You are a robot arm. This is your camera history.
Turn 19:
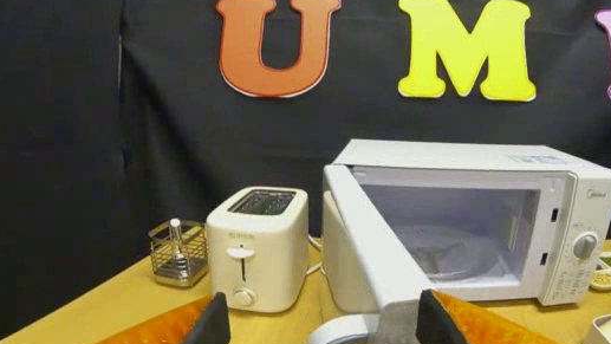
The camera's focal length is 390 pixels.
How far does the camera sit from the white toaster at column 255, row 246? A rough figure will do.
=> Around 19 in.
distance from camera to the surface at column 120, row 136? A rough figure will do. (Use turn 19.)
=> Around 38 in.
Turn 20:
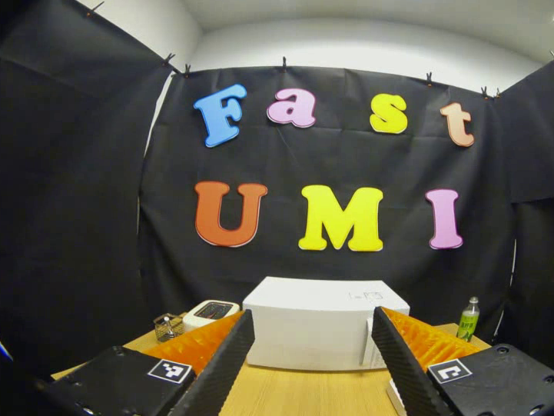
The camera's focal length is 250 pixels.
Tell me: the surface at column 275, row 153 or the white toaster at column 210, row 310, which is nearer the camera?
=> The white toaster at column 210, row 310.
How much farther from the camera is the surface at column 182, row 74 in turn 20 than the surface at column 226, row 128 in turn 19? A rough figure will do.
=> 9 in.
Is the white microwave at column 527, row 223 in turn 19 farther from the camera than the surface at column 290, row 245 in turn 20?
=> No.
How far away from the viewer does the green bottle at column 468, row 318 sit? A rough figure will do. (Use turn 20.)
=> Around 20 in.
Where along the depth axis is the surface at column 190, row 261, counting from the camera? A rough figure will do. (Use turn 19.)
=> Around 22 in.
